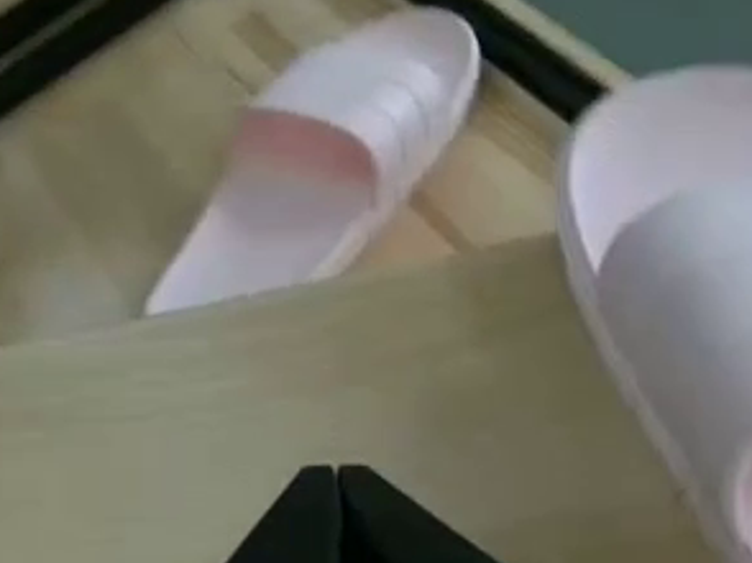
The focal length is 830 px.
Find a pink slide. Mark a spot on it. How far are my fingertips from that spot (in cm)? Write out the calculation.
Where the fingertips would meet: at (345, 500), depth ~ 10.9 cm
Pink slide: at (354, 124), depth ~ 42.2 cm
Forward = object depth - fingertip depth = 42.2 - 10.9 = 31.3 cm
Right of the fingertips ~ 3.5 cm
Down from the fingertips ~ -13.8 cm
Total distance = sqrt(forward**2 + right**2 + down**2) = sqrt(31.3**2 + 3.5**2 + (-13.8)**2) = 34.4 cm
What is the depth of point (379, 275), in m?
0.28
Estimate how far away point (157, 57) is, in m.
0.58
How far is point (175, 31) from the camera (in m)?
0.59
